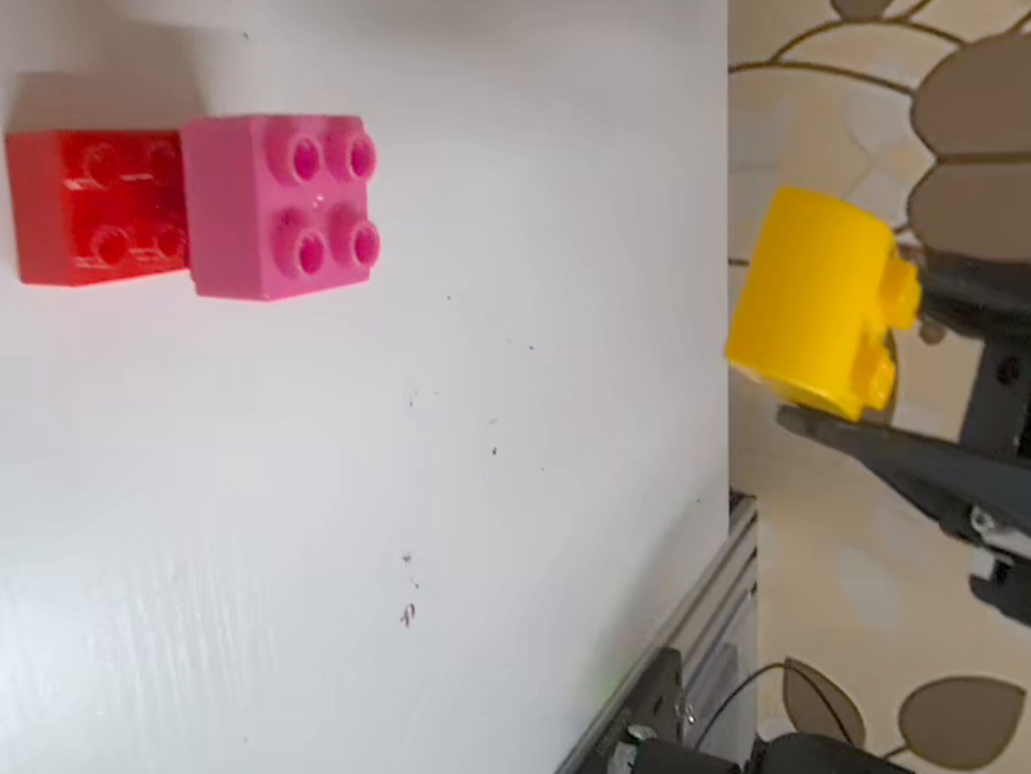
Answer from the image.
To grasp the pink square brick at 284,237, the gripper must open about 3.5 cm.
